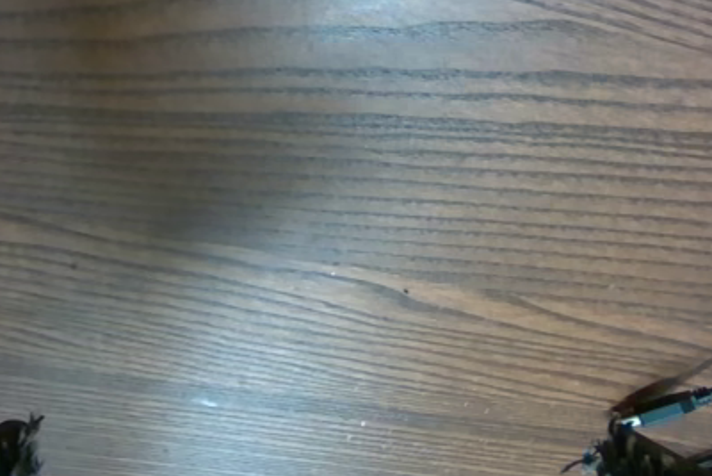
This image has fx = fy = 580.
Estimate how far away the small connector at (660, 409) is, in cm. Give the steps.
True span ~ 4.5 cm
Edges: (620, 421), (702, 397)
Apparent span = sqrt((702 - 620)**2 + (421 - 397)**2) = 85 px
Distance = focal length * true span / apparent span = 580 * 4.5 / 85 = 30.7 cm
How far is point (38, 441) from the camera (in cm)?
28.1
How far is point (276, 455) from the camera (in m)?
0.30
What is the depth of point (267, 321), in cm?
26.6
